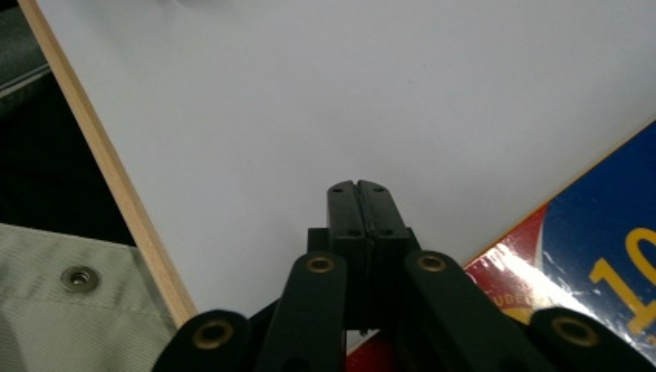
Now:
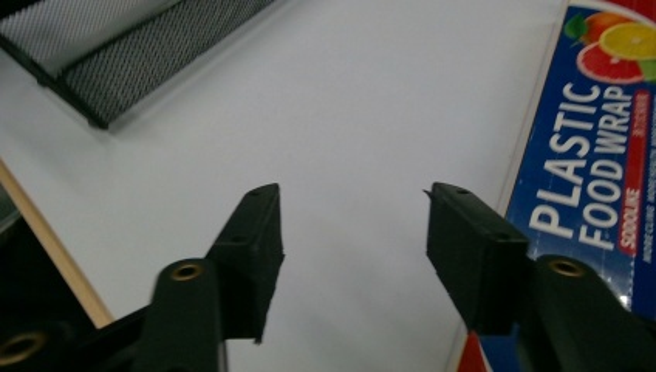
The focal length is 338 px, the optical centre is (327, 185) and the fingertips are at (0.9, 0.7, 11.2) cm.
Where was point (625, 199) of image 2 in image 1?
out of view
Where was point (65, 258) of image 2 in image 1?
[100, 138]
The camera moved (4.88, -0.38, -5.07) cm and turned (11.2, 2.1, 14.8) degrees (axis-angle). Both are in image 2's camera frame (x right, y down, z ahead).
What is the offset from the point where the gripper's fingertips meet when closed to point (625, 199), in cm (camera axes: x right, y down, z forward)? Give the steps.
In image 1: out of view, so can't triangulate
Depth ≈ 12.3 cm
Right of the camera ≈ 11.0 cm
Down from the camera ≈ 0.5 cm
Offset = (right, down, depth) - fingertips = (11.0, 0.5, 12.3) - (0.9, 0.7, 11.2) = (10.1, -0.2, 1.1) cm
Between the fingers? no
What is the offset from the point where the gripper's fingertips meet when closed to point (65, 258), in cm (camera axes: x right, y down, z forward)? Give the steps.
In image 1: (100, 138)
Lens distortion: small
Corrected for the turn = (100, 138) rotated by (-11.2, -2.1, -14.8) degrees = (83, 267)
Parallax in x = 83 - 65 = 18 px
Pixels from centre = 83 - 327 = -244 px
Depth = (focal length * move right - pixels from centre * move ahead) / parallax = (338 * 4.88 - (-244) * (-5.07)) / 18 = (1649.44 - 1237.08) / 18 = 412.36 / 18 = 22.9 cm
Right of the camera ≈ -18.0 cm
Down from the camera ≈ 4.9 cm
Offset = (right, down, depth) - fingertips = (-18.0, 4.9, 22.9) - (0.9, 0.7, 11.2) = (-18.9, 4.2, 11.7) cm
Between the fingers? no
